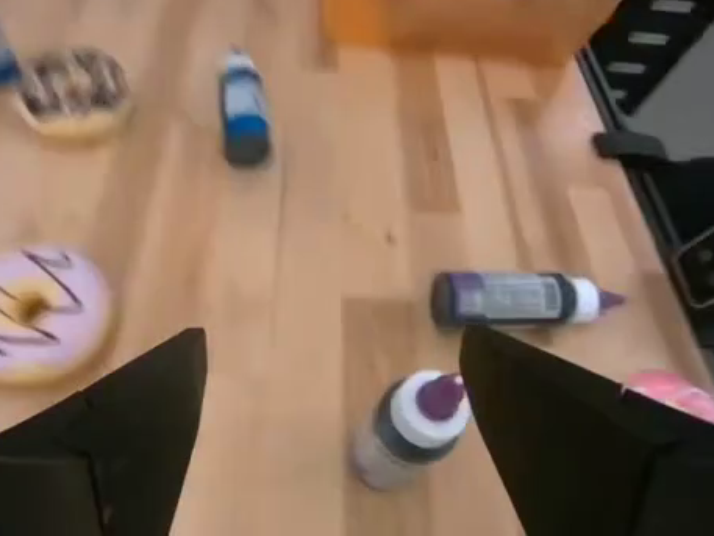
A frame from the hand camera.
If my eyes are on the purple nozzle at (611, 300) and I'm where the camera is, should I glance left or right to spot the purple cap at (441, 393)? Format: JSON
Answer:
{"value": "left"}
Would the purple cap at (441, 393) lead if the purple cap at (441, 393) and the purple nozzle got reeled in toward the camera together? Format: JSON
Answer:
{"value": "yes"}
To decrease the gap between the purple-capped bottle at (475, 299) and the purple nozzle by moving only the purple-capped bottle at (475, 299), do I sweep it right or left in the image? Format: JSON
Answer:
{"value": "right"}
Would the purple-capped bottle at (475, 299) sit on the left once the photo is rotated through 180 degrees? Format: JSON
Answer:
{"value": "yes"}
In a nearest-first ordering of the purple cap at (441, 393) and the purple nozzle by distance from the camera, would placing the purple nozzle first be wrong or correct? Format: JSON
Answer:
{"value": "wrong"}
